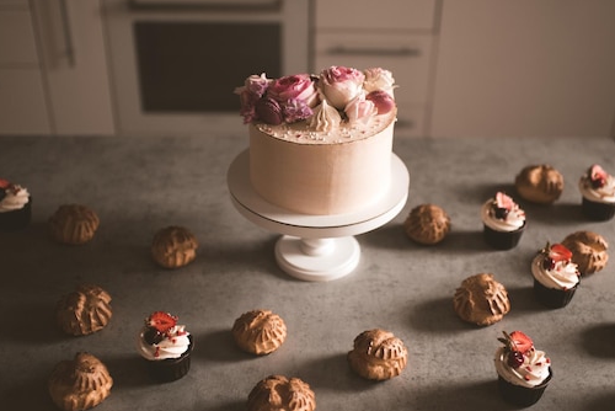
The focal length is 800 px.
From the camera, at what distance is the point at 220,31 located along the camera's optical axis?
3.01m

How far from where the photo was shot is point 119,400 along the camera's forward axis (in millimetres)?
1417

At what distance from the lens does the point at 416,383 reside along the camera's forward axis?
1455 mm

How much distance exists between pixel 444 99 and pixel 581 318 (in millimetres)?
1686

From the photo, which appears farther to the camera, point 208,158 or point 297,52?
point 297,52

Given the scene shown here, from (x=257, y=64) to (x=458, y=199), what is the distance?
1363 millimetres

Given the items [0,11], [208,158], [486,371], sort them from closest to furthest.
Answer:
[486,371]
[208,158]
[0,11]

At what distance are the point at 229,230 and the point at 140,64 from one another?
1430mm

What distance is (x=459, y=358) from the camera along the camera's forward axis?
4.96ft

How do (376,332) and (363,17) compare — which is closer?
(376,332)

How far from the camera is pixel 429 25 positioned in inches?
118

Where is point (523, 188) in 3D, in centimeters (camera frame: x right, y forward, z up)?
(53, 193, 4)

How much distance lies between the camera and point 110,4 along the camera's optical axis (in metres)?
2.94

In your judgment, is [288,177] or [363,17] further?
[363,17]

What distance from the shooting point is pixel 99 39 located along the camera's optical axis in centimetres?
300

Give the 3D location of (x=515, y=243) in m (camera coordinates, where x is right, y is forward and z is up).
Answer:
(0.47, 1.80, -0.09)

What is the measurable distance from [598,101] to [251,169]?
200 centimetres

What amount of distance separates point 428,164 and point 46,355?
1.06m

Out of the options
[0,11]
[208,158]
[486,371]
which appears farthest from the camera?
[0,11]

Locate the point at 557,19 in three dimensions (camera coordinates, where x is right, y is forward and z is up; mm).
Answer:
(941, 2989, 700)

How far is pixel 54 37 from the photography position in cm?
300

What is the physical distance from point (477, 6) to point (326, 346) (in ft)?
6.05

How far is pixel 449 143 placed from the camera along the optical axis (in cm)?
218
